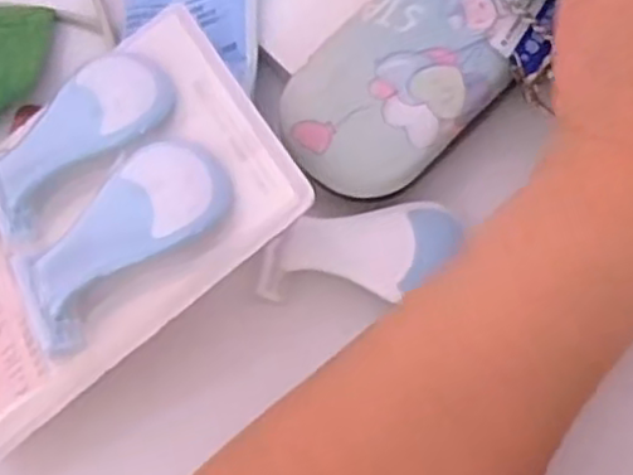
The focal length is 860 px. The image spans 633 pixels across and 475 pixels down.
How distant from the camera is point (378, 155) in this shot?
0.294 m

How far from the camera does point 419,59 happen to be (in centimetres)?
30.0

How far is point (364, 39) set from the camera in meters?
0.306

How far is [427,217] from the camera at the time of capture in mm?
302

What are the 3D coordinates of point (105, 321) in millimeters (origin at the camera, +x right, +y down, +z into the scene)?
(-65, 25, 274)

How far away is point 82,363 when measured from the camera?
0.910 ft

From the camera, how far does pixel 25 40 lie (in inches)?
13.87

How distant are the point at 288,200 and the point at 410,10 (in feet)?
0.301

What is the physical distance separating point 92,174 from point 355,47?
0.102 metres

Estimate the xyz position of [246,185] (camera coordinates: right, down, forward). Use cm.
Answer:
(-2.2, -1.7, 27.6)

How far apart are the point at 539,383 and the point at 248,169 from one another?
0.112 m

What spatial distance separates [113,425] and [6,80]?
14.1 centimetres

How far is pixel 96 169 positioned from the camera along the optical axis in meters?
0.294

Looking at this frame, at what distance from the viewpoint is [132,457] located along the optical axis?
0.336 m

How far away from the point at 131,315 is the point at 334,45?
0.119 meters

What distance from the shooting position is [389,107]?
294 millimetres

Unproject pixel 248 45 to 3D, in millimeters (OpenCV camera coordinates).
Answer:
(-26, -74, 327)

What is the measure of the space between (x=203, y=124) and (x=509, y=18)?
115mm
